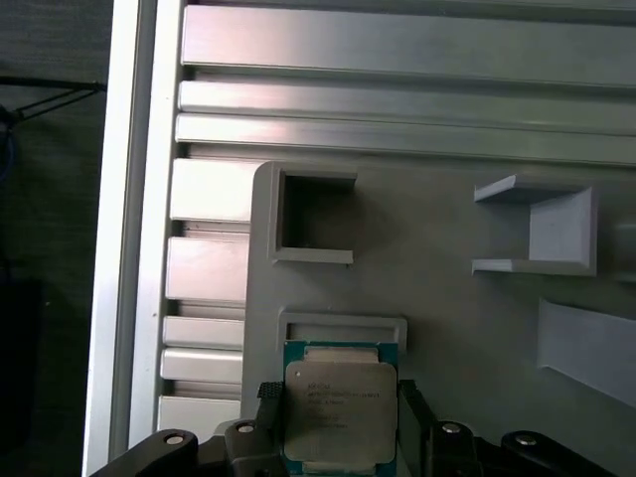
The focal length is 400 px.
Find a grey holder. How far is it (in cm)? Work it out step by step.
Pixel: (561, 243)
Edge pixels: (533, 273), (536, 180)
Size in the image = sqrt((536 - 533)^2 + (273 - 180)^2) = 93 px
Actual size: about 3.6 cm
Distance = focal length * actual size / size in the image = 400 * 3.6 / 93 = 15.5 cm
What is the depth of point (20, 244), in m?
1.052
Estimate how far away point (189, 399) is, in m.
0.196
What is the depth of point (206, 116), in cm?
20.1
